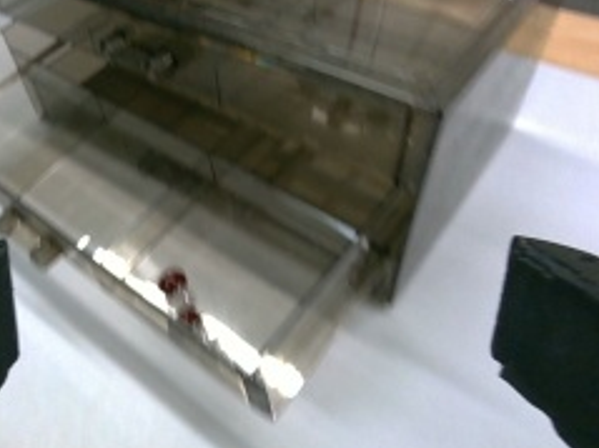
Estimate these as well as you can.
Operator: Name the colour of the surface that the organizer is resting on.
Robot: White
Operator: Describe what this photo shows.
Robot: A translucent, smoky plastic organizer sits on a white surface with one of its drawers pulled open. Something small and dark red is visible at the front of the open drawer. The image is blurry, and dark gripper parts show at the left and right edges.
Operator: Estimate the distance from the camera to the spot at pixel [312, 116]. Use centimetres.
Robot: Somewhere near 18.6 cm.
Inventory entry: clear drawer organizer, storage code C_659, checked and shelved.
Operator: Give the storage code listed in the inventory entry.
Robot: The storage code listed is C_659.
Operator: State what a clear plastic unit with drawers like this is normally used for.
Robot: Storing and organizing small items
